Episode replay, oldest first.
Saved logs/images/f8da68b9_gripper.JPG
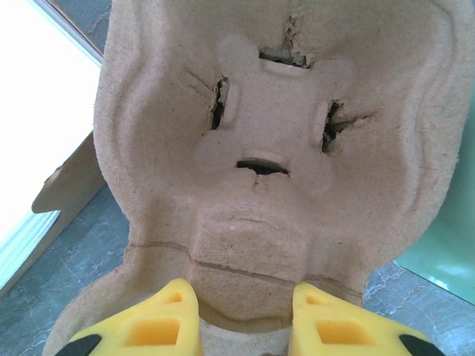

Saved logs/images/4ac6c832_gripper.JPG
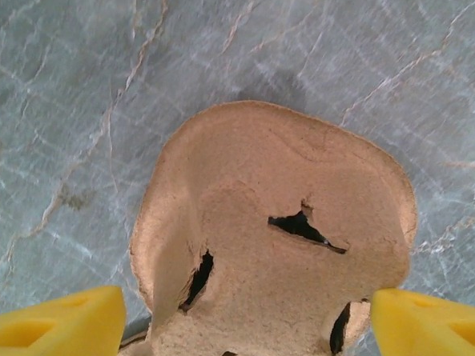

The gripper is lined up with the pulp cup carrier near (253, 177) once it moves 0.1 centimeters right and 3.6 centimeters up.
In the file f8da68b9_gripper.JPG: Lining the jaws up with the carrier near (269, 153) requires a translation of 0.7 centimeters right and 3.4 centimeters up.
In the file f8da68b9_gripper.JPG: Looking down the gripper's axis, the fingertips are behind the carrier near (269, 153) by 3.3 centimeters.
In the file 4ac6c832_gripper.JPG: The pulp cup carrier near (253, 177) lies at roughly 8.5 centimeters from the camera.
